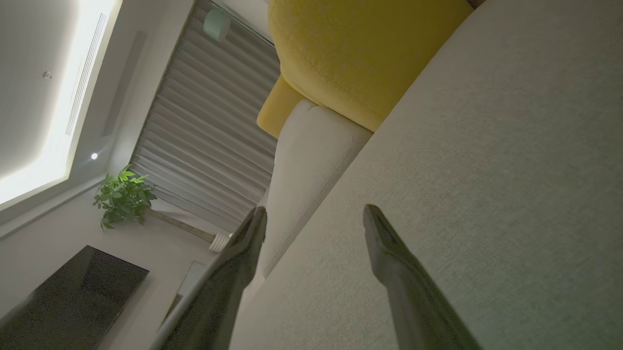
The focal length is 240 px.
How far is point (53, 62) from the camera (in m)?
2.163
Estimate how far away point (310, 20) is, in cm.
45.2
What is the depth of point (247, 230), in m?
0.093
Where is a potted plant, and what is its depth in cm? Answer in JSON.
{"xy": [124, 194], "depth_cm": 309.8}
